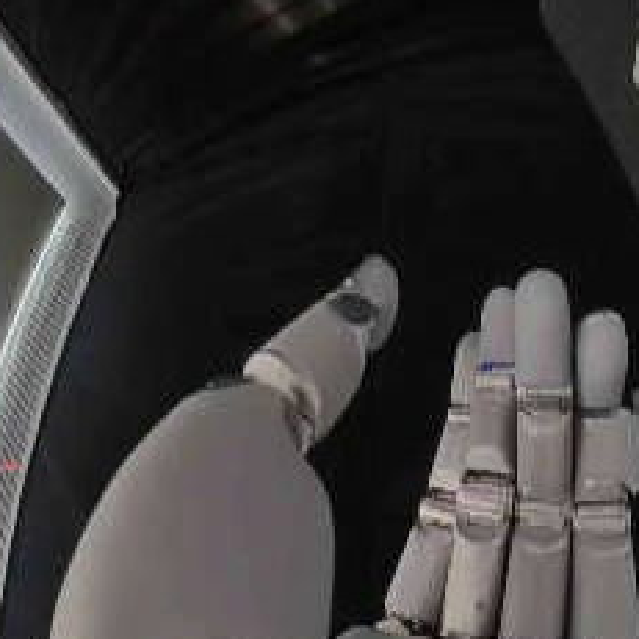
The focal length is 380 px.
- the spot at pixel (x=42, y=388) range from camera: 130 cm.
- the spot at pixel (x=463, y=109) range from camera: 82 cm.
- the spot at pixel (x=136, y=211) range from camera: 148 cm.
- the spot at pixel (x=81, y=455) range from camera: 105 cm.
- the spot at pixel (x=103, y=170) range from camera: 162 cm.
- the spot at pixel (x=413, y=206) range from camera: 77 cm.
